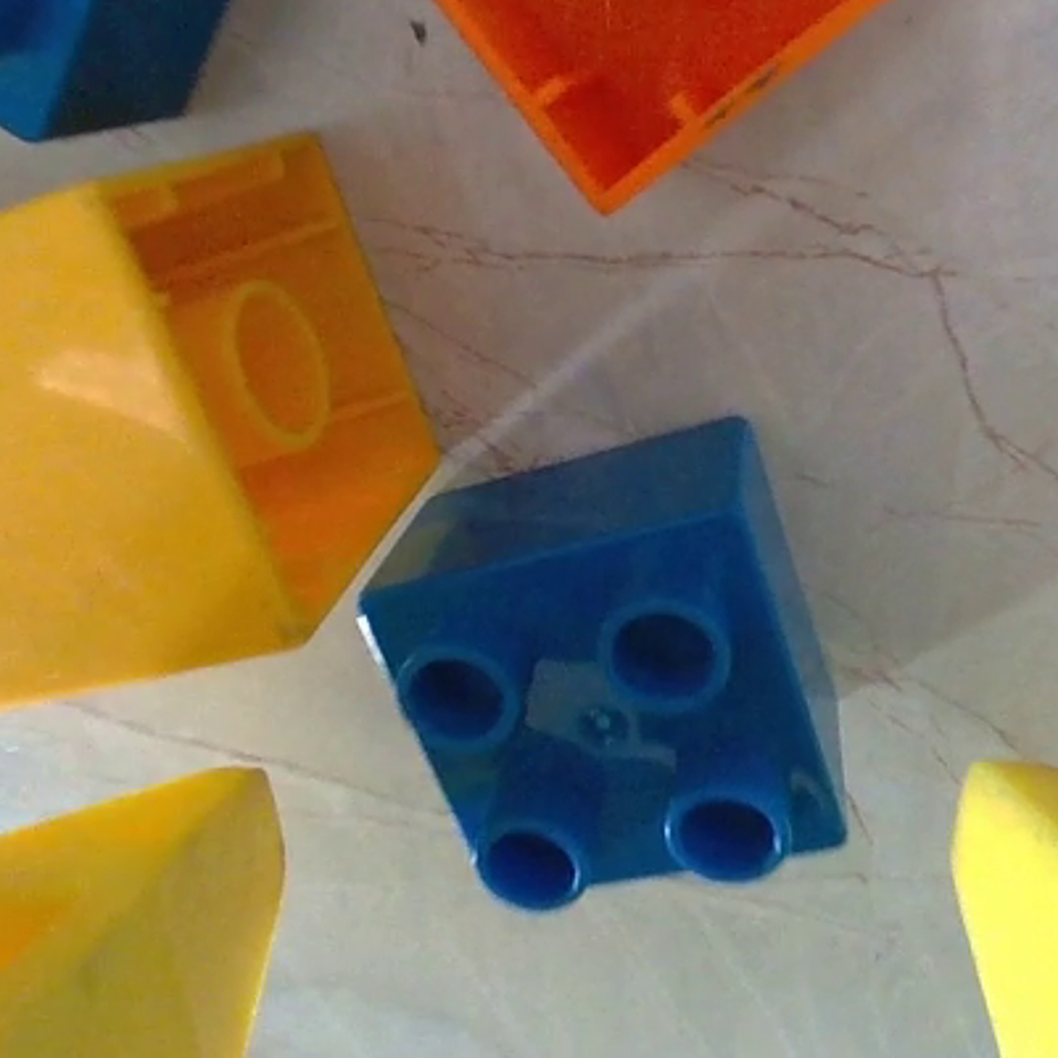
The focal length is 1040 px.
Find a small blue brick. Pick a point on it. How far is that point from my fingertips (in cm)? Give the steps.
Where the fingertips would meet: pixel (613, 819), depth ≈ 9.3 cm
Small blue brick: pixel (610, 676), depth ≈ 7.3 cm
Ahead = object depth - fingertip depth = 7.3 - 9.3 = -2.0 cm
Right of the fingertips ≈ -0.1 cm
Down from the fingertips ≈ -1.8 cm
Distance = sqrt(ahead^2 + right^2 + down^2) = sqrt((-2.0)^2 + (-0.1)^2 + (-1.8)^2) = 2.7 cm
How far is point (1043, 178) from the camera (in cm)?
7.9
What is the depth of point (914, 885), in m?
0.10
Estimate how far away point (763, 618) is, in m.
0.08
